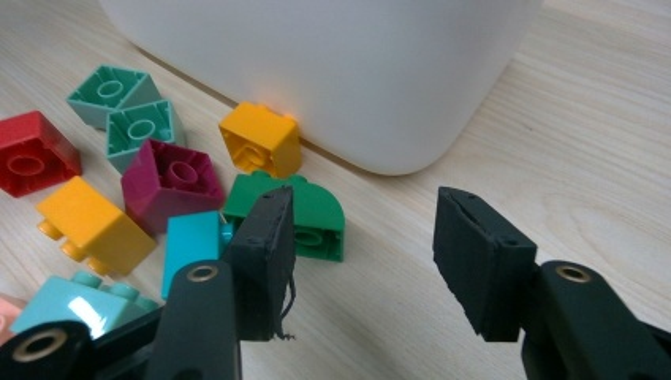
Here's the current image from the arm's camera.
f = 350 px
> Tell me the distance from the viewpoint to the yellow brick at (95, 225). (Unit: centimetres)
I'd say 13 centimetres.
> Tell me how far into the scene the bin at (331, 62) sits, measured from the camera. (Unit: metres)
It's about 0.12 metres away.
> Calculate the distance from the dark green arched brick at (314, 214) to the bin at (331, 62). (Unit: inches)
Straight line: 2 inches.
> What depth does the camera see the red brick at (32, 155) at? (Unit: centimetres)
About 16 centimetres from the camera.
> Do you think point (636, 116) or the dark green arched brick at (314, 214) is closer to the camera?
The dark green arched brick at (314, 214), it seems.
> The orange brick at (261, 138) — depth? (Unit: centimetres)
The depth is 15 centimetres.
